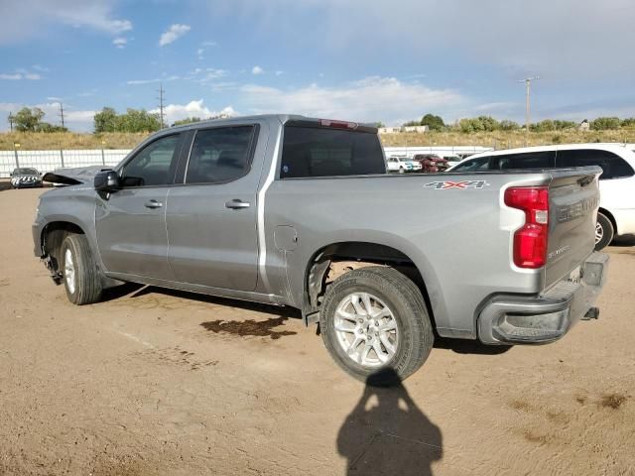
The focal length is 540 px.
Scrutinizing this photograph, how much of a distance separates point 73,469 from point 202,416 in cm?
80

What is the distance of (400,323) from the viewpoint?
3623 mm

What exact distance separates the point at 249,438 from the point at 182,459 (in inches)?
15.8

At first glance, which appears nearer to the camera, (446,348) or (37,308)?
(446,348)

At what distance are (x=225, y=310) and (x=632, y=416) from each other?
380 cm

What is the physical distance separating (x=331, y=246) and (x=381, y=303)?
549mm

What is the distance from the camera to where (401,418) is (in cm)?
335

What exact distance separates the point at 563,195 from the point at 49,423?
139 inches

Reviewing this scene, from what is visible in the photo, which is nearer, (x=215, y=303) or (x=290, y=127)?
(x=290, y=127)

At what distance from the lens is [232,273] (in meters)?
4.48

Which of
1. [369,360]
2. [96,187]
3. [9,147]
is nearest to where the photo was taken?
[369,360]

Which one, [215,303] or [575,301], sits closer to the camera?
[575,301]

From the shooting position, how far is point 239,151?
4.52 metres

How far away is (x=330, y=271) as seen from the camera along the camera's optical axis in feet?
13.8

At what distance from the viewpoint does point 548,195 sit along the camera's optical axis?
10.1 feet

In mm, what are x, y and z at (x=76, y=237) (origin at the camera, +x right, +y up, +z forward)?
(-2643, 5, 5898)

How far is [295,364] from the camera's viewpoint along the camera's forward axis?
424cm

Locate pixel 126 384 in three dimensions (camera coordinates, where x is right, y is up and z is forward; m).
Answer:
(-1.39, -1.07, 3.91)

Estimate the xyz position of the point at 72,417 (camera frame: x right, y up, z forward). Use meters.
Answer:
(-1.55, -1.14, 3.41)

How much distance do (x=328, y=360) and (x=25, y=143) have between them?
6218cm

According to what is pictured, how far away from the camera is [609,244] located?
29.6ft

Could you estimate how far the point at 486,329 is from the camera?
3.25 m

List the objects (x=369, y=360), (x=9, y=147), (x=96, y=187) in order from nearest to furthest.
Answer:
(x=369, y=360), (x=96, y=187), (x=9, y=147)
